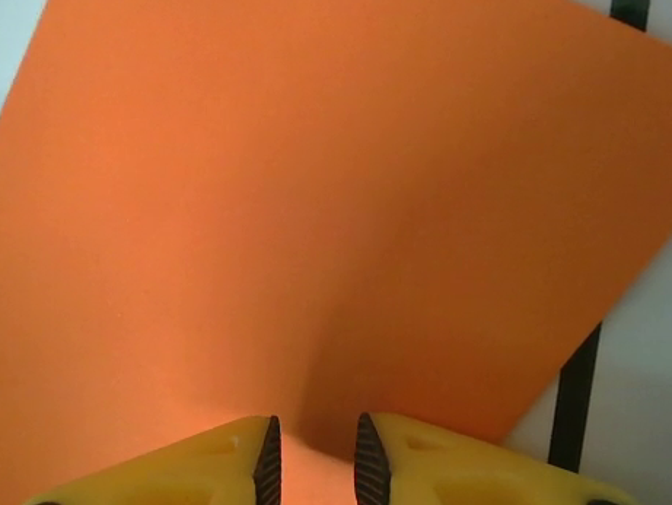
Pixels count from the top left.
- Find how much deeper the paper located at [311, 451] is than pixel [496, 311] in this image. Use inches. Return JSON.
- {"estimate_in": 0.8}
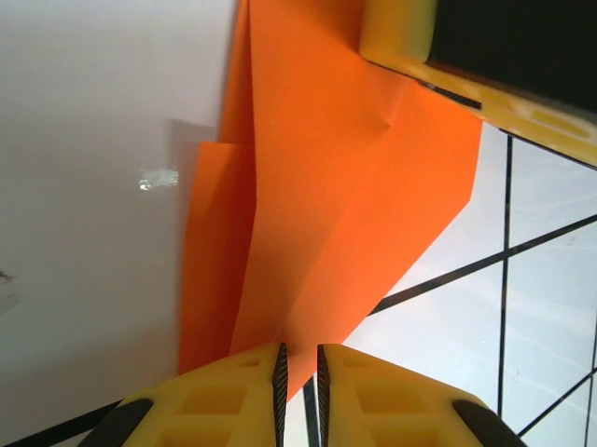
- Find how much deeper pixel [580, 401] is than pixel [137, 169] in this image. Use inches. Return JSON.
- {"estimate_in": 5.7}
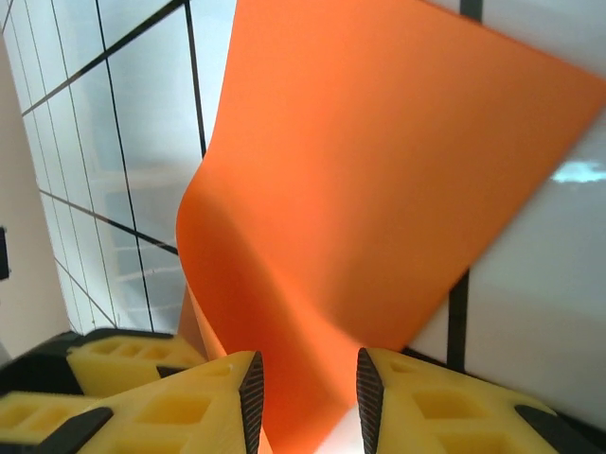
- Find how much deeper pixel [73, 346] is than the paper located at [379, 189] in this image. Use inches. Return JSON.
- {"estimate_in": 2.6}
